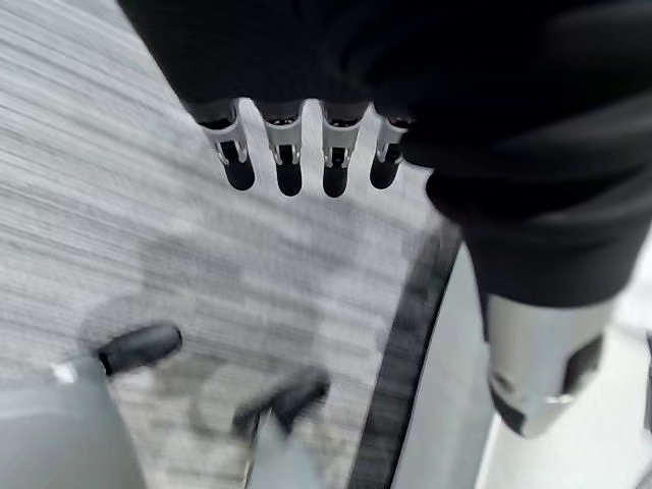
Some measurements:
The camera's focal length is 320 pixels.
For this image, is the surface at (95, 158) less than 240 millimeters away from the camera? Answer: No.
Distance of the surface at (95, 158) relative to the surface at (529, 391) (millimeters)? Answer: 655 millimeters.
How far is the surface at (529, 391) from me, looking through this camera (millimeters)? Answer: 85 millimeters.
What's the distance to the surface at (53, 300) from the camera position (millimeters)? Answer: 503 millimeters.
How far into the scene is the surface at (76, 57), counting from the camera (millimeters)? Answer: 512 millimeters.
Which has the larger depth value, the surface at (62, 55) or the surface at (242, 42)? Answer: The surface at (62, 55).
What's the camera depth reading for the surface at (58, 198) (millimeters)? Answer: 505 millimeters.
